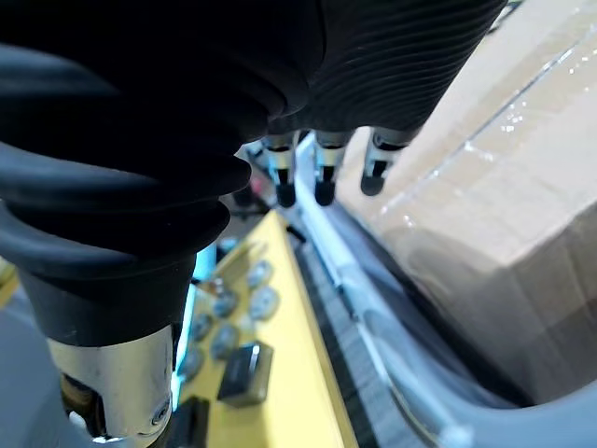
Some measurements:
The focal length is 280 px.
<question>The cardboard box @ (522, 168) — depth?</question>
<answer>15.1 centimeters</answer>
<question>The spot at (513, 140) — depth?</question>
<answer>16.2 centimeters</answer>
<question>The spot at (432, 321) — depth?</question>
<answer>15.6 centimeters</answer>
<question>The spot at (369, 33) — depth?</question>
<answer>6.2 centimeters</answer>
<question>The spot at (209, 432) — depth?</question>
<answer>53.3 centimeters</answer>
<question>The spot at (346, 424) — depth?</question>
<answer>41.3 centimeters</answer>
